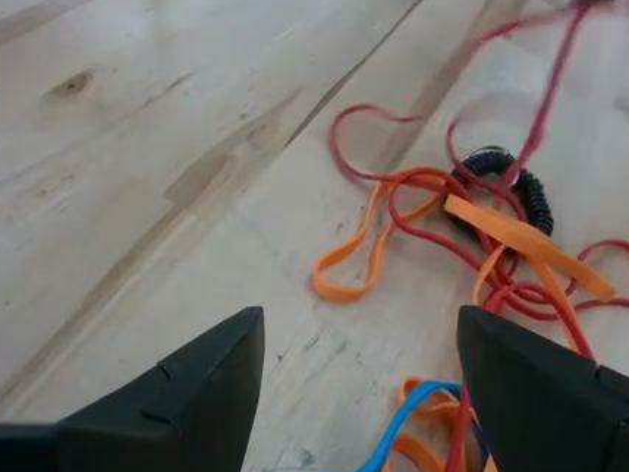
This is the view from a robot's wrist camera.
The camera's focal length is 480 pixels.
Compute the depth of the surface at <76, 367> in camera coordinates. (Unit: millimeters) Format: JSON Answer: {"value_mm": 138}
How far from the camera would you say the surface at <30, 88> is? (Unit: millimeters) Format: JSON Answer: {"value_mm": 189}
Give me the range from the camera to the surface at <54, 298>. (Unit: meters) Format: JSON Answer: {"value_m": 0.147}
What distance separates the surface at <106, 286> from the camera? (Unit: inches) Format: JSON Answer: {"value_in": 6.0}
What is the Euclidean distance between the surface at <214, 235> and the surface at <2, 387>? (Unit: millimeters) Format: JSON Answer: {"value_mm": 77}
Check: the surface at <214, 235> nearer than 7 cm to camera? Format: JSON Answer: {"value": false}
